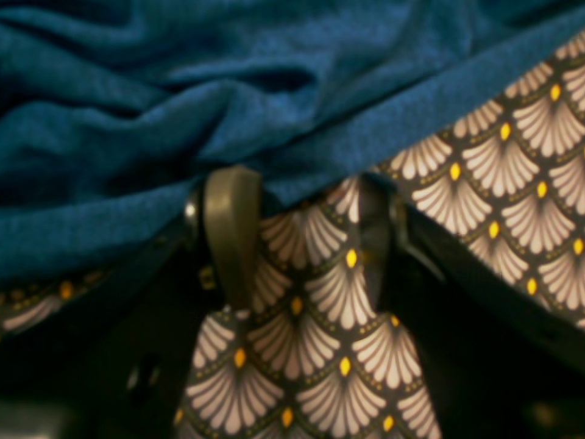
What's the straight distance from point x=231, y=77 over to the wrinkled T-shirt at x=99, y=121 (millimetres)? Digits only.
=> 42
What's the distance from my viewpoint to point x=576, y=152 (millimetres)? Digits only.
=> 130
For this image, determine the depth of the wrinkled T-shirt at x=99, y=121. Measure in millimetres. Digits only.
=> 99
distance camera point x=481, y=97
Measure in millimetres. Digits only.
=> 120
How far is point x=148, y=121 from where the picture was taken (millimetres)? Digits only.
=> 101
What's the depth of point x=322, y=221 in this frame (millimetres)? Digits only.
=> 119
